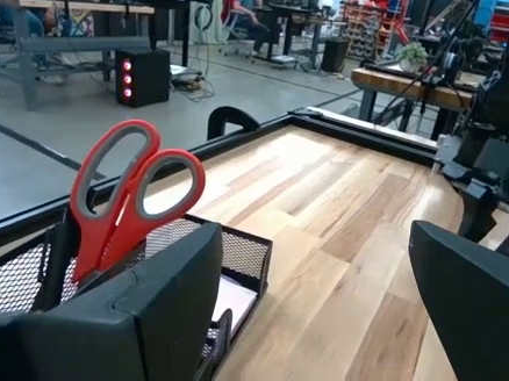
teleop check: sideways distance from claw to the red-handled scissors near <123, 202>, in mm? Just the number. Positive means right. -110
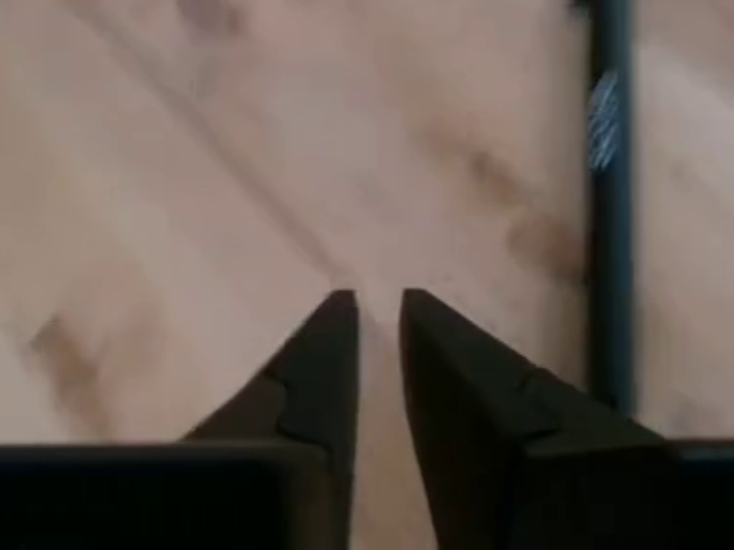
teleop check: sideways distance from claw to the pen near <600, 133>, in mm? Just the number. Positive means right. +51
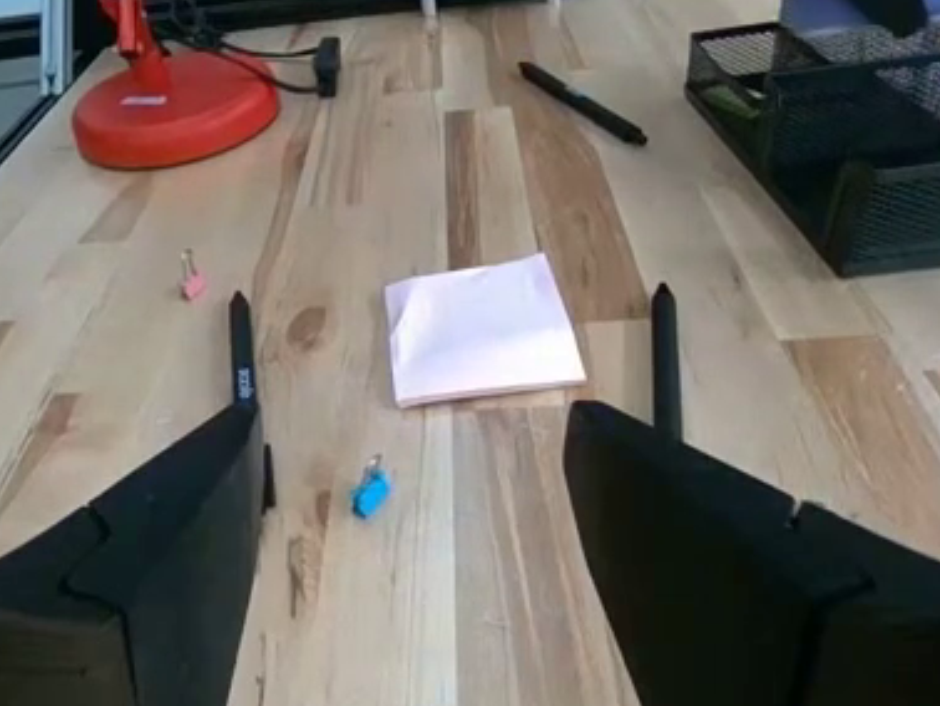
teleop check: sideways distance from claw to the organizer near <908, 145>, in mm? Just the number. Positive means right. +284
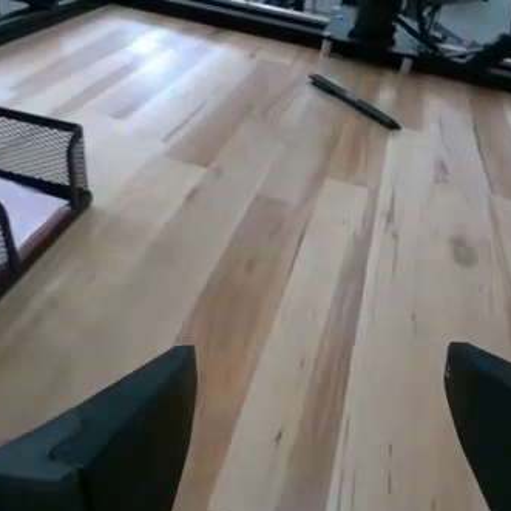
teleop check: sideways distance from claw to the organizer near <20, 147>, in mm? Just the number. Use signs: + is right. -174
